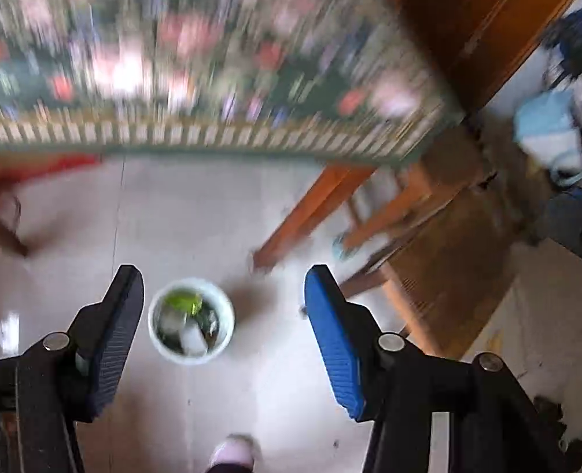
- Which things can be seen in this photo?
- Gripper fingers, a table with a floral cover, a wooden chair, a round container with items in it, a pale floor
- Depth-wise, which is further back, the surface at 486,154 or the surface at 460,167?
- The surface at 486,154
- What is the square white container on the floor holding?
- The container is round, not square; it holds some green, white and dark items.
- If you measured straight from the tabletop near 131,54 to the tiled floor near 165,228 with a ruler, what would you get, in centimetres?
- Around 74.7cm
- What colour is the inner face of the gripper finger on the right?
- Blue
- Need the closer of the small white bin near 191,354 and the tabletop near 131,54 to the camera.
- The tabletop
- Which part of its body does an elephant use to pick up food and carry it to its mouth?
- An elephant uses its trunk to pick up food and bring it to its mouth.
